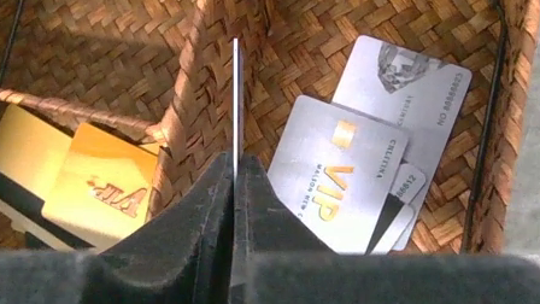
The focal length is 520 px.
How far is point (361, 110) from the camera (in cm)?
23.9
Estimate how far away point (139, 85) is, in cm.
27.6
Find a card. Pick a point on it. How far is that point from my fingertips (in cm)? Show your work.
Where the fingertips would meet: at (236, 164), depth ≈ 14.9 cm
Card: at (338, 156), depth ≈ 23.6 cm
Forward = object depth − fingertip depth = 23.6 − 14.9 = 8.7 cm
Right of the fingertips ≈ 4.2 cm
Down from the fingertips ≈ 0.7 cm
Distance = √(forward² + right² + down²) = √(8.7² + 4.2² + 0.7²) = 9.7 cm
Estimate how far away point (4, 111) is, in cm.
29.5
